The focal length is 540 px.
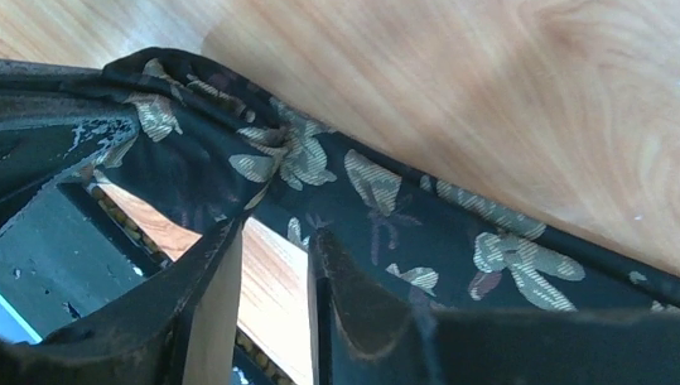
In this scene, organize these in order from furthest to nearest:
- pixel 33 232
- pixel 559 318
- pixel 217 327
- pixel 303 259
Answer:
1. pixel 33 232
2. pixel 303 259
3. pixel 217 327
4. pixel 559 318

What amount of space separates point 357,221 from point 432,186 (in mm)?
25

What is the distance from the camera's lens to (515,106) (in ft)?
0.477

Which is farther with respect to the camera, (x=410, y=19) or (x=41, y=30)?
(x=41, y=30)

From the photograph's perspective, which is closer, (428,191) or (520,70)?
(520,70)

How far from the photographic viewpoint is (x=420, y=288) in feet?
0.548

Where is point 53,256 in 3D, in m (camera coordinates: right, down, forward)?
(-0.149, 0.034, 0.271)

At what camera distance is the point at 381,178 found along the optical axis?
0.535 feet

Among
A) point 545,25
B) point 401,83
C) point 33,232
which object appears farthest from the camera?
point 33,232

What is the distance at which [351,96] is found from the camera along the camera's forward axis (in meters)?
0.163

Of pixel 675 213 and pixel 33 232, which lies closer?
pixel 675 213

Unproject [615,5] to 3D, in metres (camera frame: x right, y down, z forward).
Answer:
(0.062, -0.043, 0.126)

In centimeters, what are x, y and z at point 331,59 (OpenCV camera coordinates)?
(-0.3, -3.9, 16.0)

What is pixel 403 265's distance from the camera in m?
0.166

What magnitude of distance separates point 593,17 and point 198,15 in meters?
0.115

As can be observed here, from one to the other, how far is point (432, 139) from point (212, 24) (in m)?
0.079

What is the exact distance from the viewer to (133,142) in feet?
0.539

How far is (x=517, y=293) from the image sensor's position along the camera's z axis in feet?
0.516

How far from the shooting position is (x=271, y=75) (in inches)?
6.72

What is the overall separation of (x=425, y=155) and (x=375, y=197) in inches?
0.76

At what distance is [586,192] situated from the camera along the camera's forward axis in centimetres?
14.9

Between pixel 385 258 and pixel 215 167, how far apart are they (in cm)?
5.8

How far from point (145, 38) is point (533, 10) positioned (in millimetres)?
127
